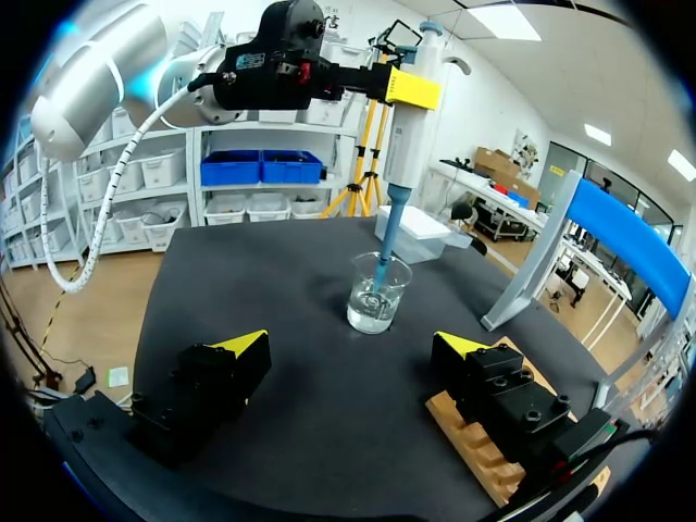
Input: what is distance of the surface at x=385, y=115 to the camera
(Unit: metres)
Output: Maybe 1.620 metres.
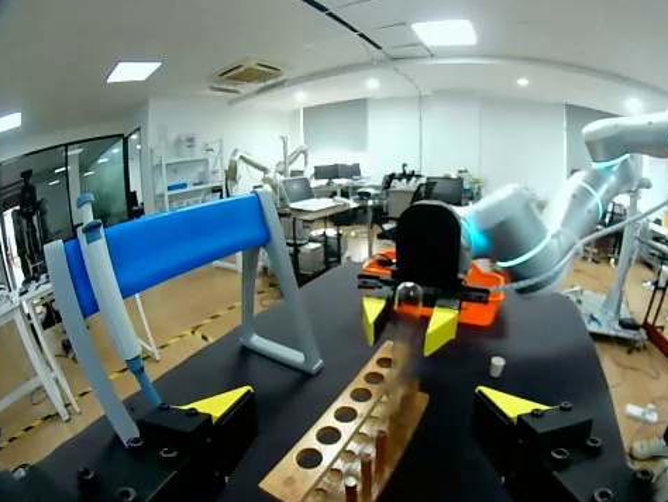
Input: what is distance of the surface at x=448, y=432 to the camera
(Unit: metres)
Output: Maybe 0.295 metres.
